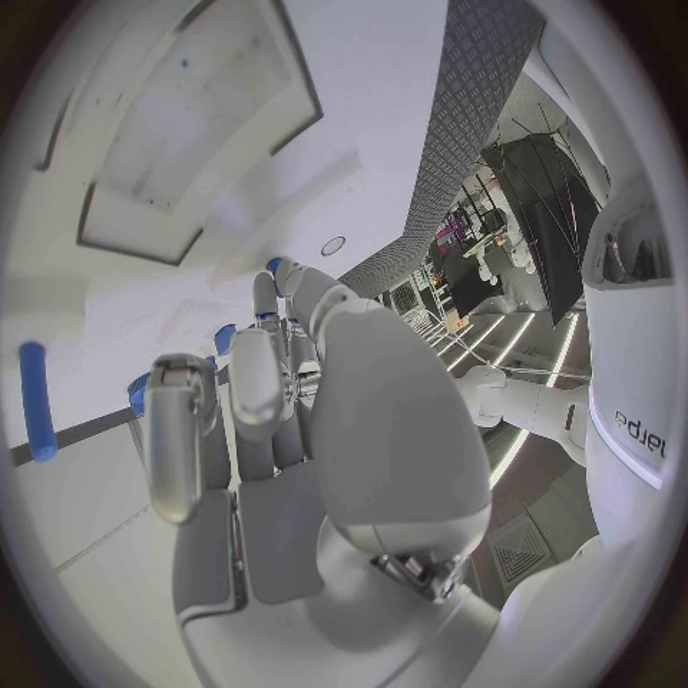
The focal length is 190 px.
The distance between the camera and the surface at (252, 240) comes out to 10 cm.
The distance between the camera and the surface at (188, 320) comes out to 12 cm.
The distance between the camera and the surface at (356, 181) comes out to 10 cm.
